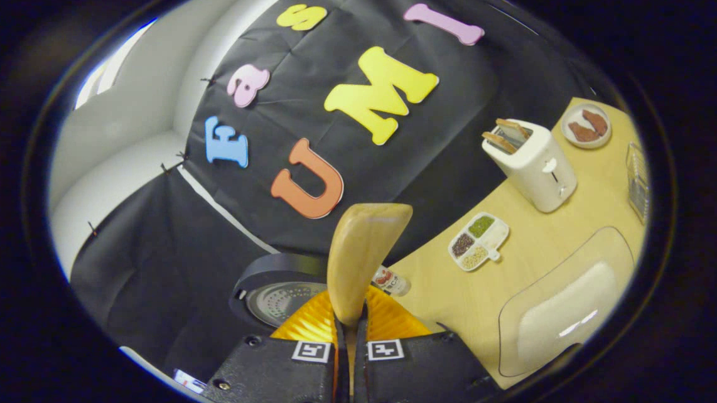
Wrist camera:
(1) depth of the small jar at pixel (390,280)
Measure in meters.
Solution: 0.541 m
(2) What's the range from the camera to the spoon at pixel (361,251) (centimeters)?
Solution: 8.5 cm
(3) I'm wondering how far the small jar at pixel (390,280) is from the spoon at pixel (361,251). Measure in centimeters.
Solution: 52.1 cm
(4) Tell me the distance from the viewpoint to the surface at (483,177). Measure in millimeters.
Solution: 618 mm
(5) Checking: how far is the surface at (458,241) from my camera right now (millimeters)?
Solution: 527 mm
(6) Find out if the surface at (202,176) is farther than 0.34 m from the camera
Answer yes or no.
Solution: yes
